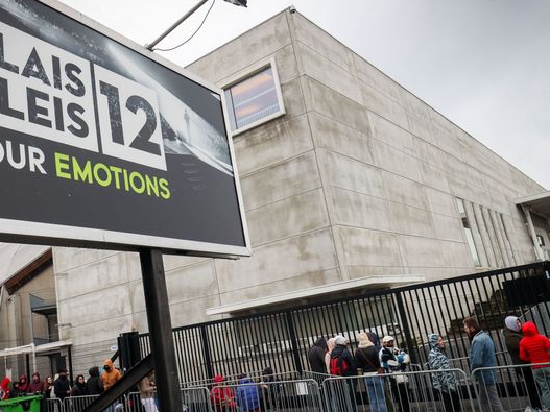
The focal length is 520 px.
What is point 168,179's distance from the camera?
4.29 metres

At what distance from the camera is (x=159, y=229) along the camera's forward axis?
13.3 ft

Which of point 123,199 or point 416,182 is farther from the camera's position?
point 416,182

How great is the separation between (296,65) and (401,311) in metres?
13.2

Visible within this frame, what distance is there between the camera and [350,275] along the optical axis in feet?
63.3

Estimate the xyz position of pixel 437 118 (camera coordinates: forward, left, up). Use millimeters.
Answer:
(37800, -11450, 6213)

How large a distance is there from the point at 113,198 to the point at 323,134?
18165 mm

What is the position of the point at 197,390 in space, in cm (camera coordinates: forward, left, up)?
(1088, 165, -393)

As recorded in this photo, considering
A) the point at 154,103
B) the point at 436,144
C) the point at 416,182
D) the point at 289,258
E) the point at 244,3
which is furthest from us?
the point at 436,144

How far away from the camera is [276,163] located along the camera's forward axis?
2147cm

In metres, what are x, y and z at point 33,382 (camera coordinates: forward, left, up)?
(17.69, 8.59, -6.30)

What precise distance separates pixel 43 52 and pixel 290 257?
17.3 meters

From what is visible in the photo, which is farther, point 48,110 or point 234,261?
point 234,261

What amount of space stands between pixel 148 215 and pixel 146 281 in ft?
1.72

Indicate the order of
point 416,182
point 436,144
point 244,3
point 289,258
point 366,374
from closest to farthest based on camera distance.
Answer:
1. point 244,3
2. point 366,374
3. point 289,258
4. point 416,182
5. point 436,144

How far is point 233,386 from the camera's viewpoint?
407 inches

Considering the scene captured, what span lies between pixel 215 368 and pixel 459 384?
7.75 metres

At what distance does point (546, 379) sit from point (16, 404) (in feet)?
41.9

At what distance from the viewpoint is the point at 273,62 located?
72.9 feet

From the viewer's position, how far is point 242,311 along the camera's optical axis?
21.1m

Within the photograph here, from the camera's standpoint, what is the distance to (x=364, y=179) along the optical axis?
913 inches

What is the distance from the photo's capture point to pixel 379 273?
21.4m

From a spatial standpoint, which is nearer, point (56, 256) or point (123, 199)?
point (123, 199)
